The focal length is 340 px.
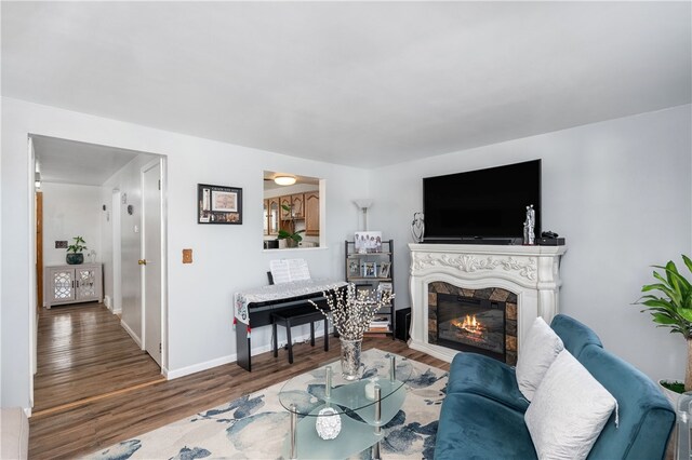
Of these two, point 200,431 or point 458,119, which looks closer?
point 200,431

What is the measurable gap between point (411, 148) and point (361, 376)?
269 centimetres

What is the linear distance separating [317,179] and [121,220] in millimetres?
3043

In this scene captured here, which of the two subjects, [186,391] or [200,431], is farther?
[186,391]

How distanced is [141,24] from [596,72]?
259cm

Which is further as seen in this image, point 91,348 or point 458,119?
point 91,348

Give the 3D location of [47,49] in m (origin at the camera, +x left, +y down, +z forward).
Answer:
(1.60, -0.97, 1.82)

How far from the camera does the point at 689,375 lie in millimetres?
2217

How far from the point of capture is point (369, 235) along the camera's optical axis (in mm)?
4754

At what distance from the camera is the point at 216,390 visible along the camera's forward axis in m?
3.07

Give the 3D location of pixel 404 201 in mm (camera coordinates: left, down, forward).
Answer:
(-837, -407, 4820)

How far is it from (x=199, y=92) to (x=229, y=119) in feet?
1.87

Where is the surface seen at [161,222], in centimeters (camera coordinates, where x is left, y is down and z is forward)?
(187, -7, 345)

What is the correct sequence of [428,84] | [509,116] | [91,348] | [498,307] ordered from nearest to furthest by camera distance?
[428,84] < [509,116] < [498,307] < [91,348]

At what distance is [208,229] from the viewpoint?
3.62 metres

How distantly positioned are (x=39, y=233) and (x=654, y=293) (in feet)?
29.5

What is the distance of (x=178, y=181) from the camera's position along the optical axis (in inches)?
134

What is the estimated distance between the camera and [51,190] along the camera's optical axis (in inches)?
258

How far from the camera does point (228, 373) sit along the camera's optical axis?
3.45 metres

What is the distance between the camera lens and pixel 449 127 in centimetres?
325

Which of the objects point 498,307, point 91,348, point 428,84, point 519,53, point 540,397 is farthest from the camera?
point 91,348

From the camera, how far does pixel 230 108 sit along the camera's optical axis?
2695 mm

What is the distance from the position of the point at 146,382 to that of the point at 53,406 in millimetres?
671
